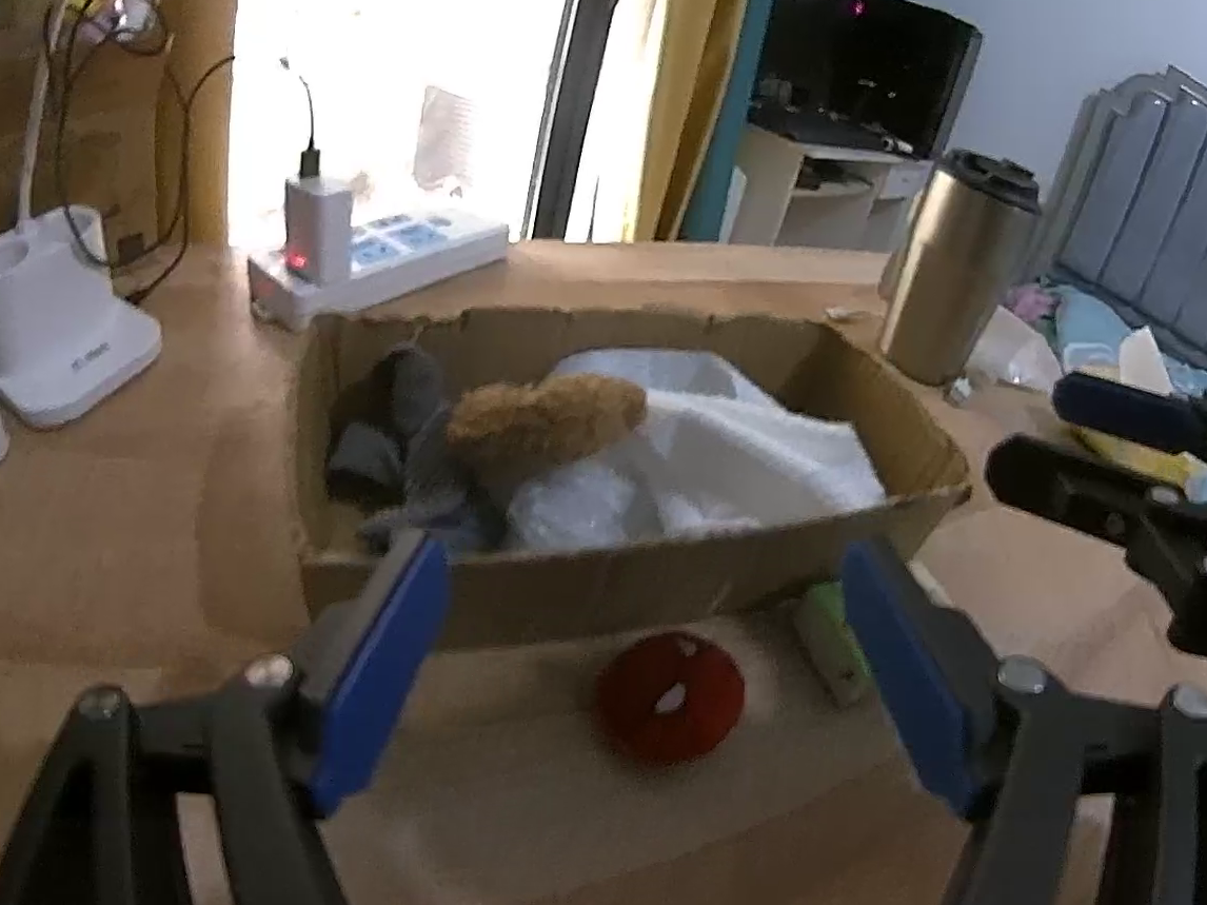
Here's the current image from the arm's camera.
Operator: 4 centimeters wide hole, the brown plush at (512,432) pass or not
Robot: Yes
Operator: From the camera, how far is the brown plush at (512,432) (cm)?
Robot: 20.6 centimeters
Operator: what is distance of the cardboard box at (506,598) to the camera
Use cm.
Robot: 18.2 centimeters
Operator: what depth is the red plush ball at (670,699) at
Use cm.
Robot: 18.2 centimeters
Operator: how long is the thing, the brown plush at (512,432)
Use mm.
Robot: 70 millimeters
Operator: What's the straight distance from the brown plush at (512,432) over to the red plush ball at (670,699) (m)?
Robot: 0.099 meters
